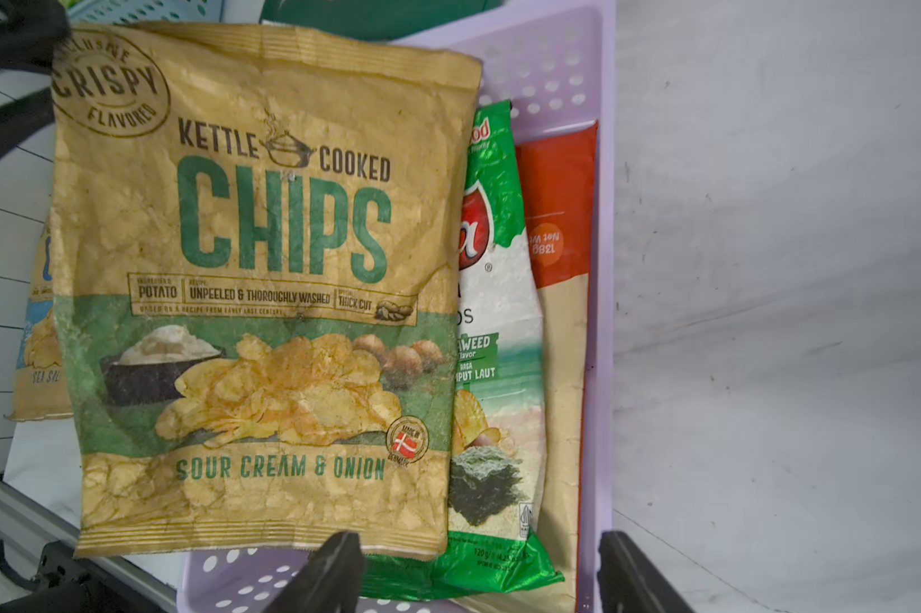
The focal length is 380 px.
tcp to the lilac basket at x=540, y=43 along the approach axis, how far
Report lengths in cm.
19.7 cm
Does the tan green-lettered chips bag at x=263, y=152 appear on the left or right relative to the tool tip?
left
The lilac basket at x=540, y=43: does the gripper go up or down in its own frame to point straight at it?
up
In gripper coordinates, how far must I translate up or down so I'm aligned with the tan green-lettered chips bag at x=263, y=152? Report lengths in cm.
up 8.0 cm
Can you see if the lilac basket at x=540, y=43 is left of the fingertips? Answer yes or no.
no
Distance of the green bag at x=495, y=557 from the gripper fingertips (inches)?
5.2 in
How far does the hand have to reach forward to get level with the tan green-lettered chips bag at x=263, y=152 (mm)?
150 mm
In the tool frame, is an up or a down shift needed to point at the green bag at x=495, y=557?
down
